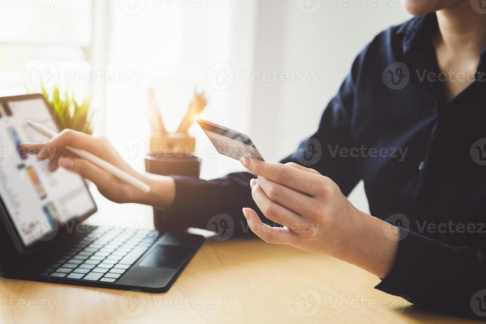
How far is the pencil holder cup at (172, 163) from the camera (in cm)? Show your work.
Edge pixels: (172, 133), (172, 230)
True size ≈ 20.6 cm
Size in pixels = 230 − 133 = 97 px
Focal length ≈ 410 px
Distance = focal length × true size ÷ size in pixels = 410 × 20.6 ÷ 97 = 87.1 cm
